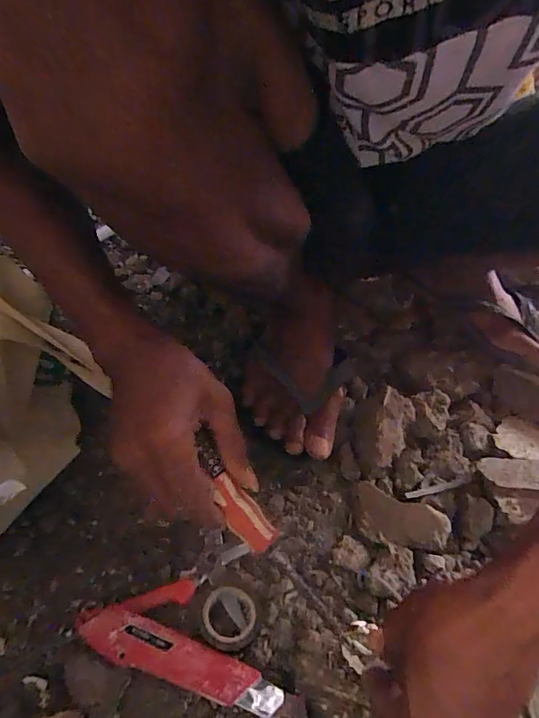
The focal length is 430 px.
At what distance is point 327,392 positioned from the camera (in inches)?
17.28

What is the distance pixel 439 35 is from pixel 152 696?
0.45 metres

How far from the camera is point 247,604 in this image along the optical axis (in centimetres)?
34.8

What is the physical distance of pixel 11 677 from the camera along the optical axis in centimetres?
33.1

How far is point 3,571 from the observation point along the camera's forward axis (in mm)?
383

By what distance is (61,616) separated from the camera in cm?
36.0

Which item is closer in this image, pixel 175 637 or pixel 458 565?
pixel 175 637

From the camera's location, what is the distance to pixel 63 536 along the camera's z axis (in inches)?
16.14

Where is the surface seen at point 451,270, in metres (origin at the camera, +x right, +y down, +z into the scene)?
(0.240, -0.117, 0.572)

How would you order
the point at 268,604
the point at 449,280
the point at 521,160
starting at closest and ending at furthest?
the point at 268,604, the point at 521,160, the point at 449,280

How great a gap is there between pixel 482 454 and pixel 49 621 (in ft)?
1.39

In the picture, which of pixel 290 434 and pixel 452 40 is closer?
pixel 452 40

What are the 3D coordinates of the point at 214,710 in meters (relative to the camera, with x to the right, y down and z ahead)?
(-0.039, 0.251, 0.310)

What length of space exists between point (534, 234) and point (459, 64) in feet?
1.14

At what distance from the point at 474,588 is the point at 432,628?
1.16 inches

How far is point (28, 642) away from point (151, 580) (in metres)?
0.10

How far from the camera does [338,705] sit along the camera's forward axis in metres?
0.30

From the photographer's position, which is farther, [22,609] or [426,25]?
[22,609]

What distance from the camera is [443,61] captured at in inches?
8.76

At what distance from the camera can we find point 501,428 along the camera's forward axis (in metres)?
0.46

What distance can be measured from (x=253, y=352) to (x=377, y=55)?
1.147ft

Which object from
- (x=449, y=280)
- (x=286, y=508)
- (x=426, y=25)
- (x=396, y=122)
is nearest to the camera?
(x=426, y=25)

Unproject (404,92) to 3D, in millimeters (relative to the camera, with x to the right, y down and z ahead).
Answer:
(74, -146, 238)
